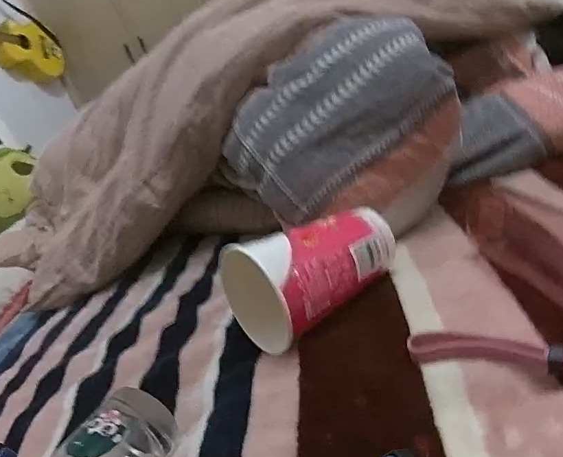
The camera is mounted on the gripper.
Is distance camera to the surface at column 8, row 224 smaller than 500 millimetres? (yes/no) no
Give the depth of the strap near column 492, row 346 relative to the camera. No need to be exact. 215 millimetres
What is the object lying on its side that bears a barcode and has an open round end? A paper cup
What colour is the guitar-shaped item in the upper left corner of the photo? The guitar-shaped item is yellow.
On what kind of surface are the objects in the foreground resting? A striped, plush blanket
